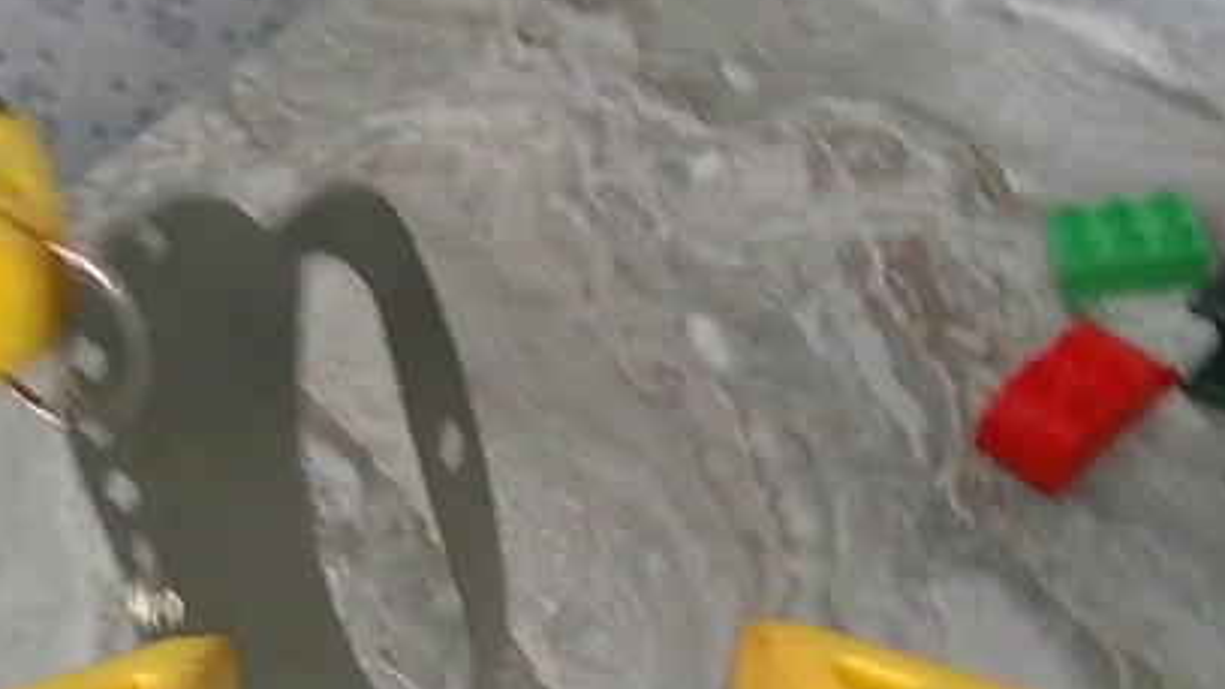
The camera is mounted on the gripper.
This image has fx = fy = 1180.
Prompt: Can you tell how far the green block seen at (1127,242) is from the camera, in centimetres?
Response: 41.4 centimetres

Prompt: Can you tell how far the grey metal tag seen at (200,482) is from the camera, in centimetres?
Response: 15.7 centimetres

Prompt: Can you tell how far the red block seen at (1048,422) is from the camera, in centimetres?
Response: 37.5 centimetres

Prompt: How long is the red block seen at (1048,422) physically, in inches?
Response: 2.2 inches

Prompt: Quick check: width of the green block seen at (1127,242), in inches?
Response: 1.3 inches

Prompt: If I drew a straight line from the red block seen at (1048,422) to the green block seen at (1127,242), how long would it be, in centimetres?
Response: 8.4 centimetres

